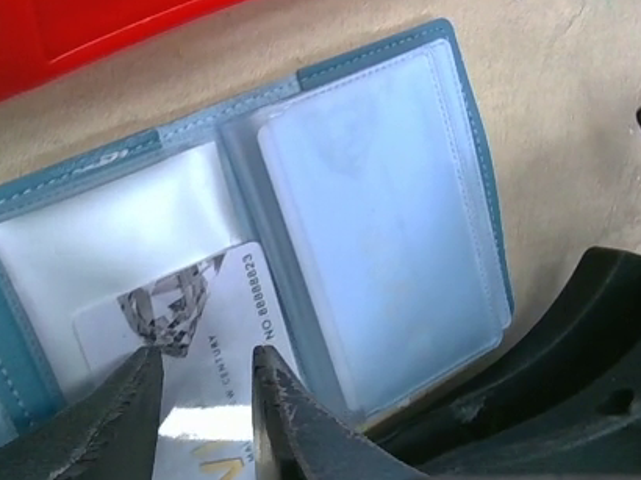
tool tip to the card holder near 349,164 ... 6.4cm
camera depth of the grey-white credit card ... 15.7cm
